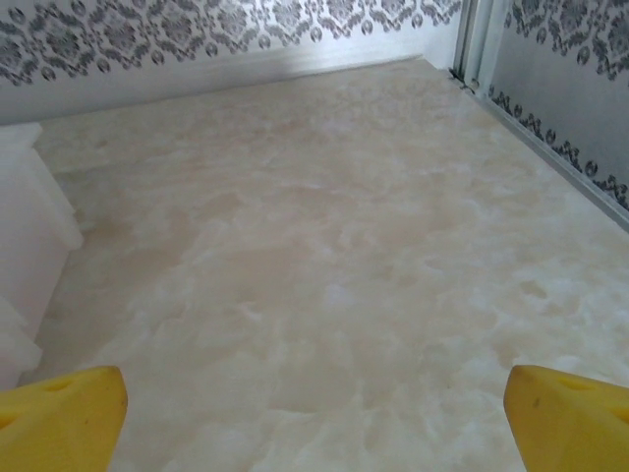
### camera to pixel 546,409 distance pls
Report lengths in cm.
7.9 cm

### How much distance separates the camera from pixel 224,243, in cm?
26.2 cm

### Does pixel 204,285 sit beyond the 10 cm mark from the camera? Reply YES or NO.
YES

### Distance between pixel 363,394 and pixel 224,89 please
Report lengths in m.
0.384 m

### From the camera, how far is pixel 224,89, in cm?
44.6 cm

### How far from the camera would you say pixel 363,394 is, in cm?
18.0 cm

